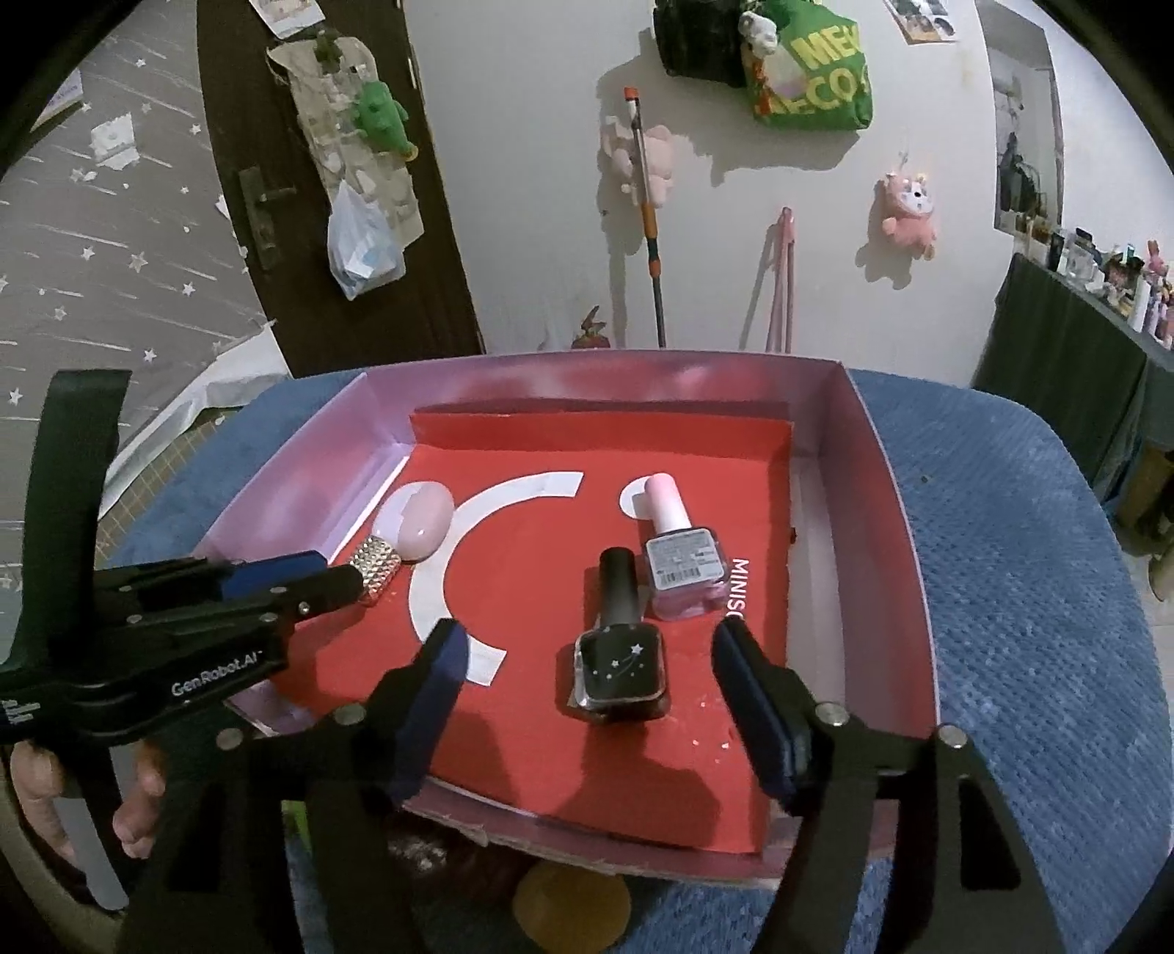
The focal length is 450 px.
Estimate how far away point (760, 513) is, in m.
0.22
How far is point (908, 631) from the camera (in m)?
0.11
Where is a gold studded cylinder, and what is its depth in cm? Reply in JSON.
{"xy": [376, 558], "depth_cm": 22.1}
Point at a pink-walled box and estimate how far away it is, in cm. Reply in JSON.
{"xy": [874, 477], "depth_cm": 15.5}
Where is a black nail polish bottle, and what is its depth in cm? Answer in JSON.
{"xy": [621, 646], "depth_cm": 16.3}
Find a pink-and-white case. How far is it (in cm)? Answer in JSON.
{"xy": [419, 523], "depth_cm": 23.3}
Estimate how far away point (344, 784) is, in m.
0.05
